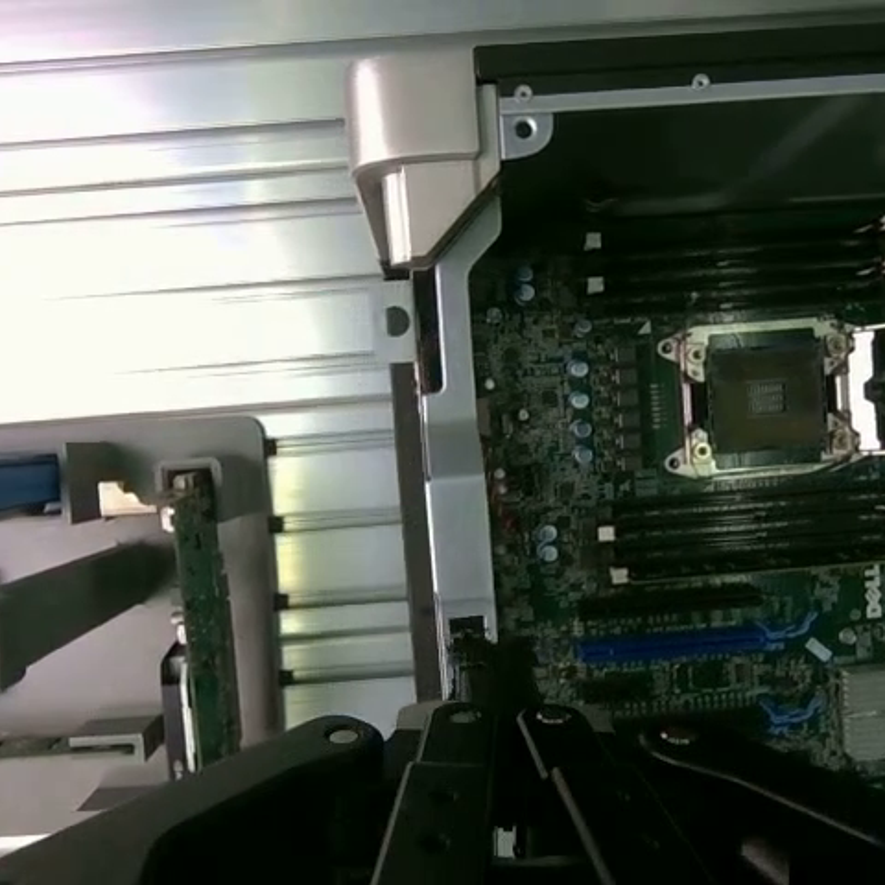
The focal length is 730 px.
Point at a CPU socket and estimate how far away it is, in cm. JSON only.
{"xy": [762, 386], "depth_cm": 35.2}
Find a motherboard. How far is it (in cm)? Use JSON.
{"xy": [758, 423], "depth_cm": 35.2}
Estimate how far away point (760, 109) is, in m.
0.215
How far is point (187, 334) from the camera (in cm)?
36.6
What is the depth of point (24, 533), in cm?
36.3
